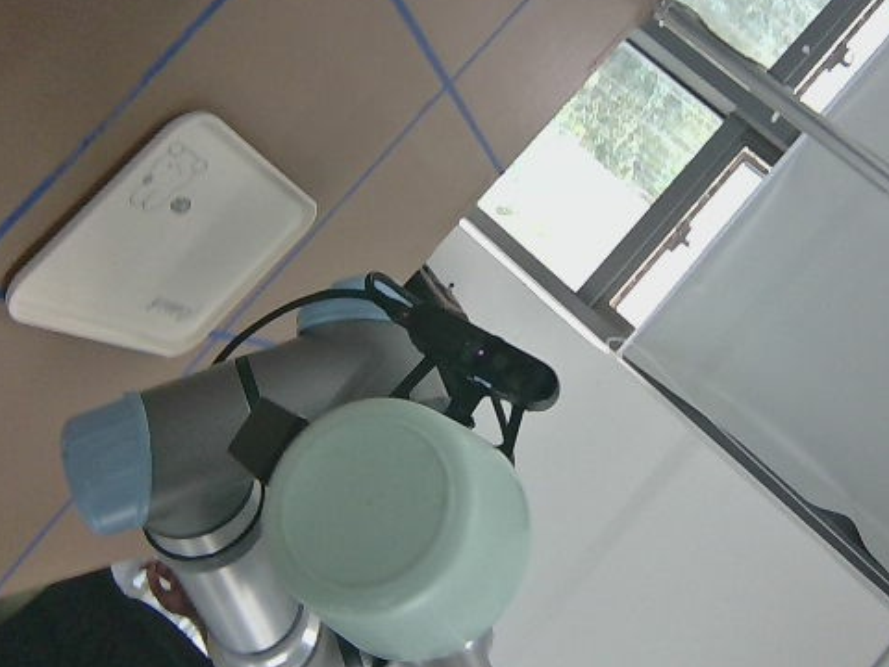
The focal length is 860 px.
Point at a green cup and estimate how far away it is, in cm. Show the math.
Position in the image: (395, 527)
Edges: (291, 446), (506, 607)
Span in pixels = √((506 - 291)² + (607 - 446)²) = 269 px
Physical span ≈ 13.0 cm
Depth = focal length × physical span / span in pixels = 860 × 13.0 / 269 = 41.6 cm
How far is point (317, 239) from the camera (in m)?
1.038
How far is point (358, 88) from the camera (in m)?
0.881
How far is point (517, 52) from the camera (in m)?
1.129
